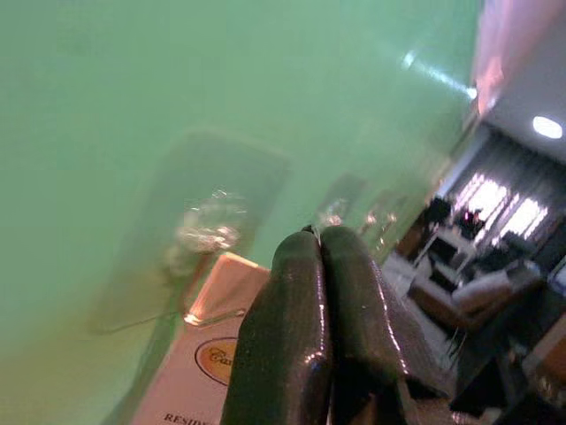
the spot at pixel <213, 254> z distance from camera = 11.1 centimeters
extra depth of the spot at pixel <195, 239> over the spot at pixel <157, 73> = 3.7 centimeters
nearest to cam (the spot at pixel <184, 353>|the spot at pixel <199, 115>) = the spot at pixel <199, 115>
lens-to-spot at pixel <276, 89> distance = 9.3 centimeters
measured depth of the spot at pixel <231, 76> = 7.8 centimeters
